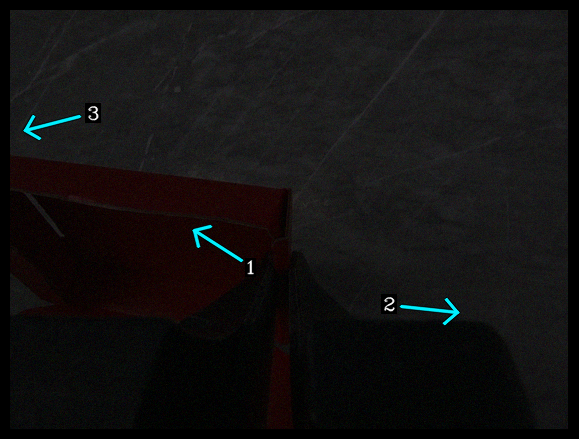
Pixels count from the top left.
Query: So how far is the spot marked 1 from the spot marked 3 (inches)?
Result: 10.7 inches
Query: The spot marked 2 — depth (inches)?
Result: 8.4 inches
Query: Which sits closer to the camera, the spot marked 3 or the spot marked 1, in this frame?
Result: The spot marked 1
